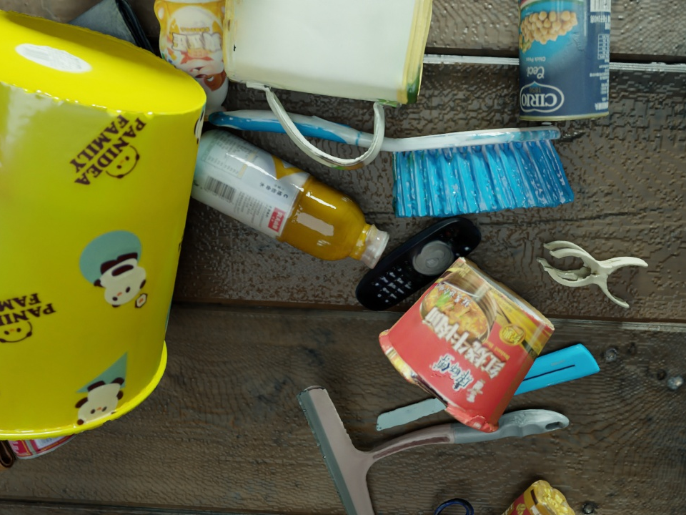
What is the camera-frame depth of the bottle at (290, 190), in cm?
59.6
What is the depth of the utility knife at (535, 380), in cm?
67.3
